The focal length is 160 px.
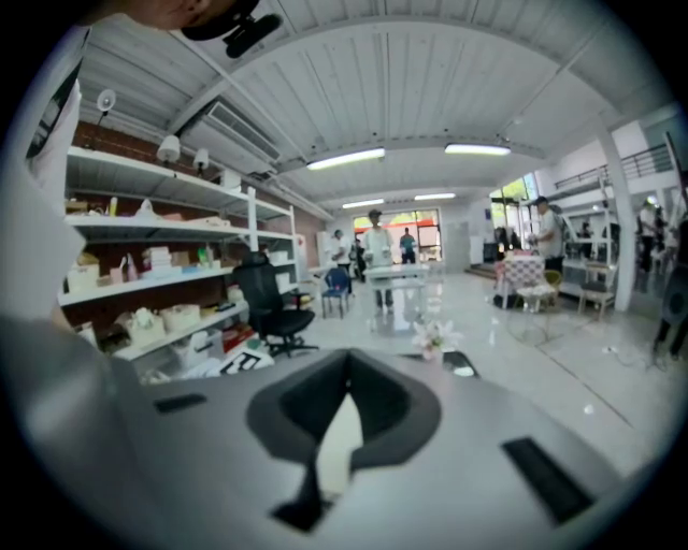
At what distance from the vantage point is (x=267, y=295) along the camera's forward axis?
1527 millimetres

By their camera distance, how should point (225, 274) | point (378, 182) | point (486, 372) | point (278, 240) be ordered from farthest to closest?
point (378, 182) > point (278, 240) > point (225, 274) > point (486, 372)

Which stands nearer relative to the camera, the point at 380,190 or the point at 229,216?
the point at 229,216

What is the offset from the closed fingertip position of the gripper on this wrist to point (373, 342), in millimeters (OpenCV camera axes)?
(292, 774, 1662)

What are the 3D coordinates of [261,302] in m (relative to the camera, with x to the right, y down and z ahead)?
(-0.843, 0.305, 1.435)

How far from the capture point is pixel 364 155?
2082mm

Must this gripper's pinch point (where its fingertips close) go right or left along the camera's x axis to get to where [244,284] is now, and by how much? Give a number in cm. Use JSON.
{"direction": "left", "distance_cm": 95.3}

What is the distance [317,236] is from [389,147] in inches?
145.19

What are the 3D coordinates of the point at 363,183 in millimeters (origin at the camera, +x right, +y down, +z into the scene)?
(385, -2267, 3852)

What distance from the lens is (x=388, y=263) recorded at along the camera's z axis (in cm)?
243.9

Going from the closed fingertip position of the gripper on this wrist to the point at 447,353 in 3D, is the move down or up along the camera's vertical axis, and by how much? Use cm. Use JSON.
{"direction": "down", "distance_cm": 23.8}

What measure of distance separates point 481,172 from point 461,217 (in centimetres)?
223.1

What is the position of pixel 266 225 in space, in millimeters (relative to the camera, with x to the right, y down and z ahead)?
(-1612, -895, 2877)

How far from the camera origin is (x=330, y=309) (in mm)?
2914

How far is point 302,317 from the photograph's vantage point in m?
1.481

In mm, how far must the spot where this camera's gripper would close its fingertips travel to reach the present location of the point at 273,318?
1590

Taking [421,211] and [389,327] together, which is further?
[421,211]

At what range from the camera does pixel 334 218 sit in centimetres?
560.6

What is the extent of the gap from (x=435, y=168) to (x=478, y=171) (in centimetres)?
123.1

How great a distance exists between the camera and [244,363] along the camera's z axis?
0.175 metres

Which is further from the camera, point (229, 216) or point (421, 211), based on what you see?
point (421, 211)

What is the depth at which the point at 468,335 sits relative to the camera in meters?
1.534

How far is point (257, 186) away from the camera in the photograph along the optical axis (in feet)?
8.433

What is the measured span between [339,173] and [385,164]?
101.4cm

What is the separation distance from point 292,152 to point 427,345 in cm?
315.2

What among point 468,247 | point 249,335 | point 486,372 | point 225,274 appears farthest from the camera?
point 468,247

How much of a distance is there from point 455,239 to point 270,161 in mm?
5988
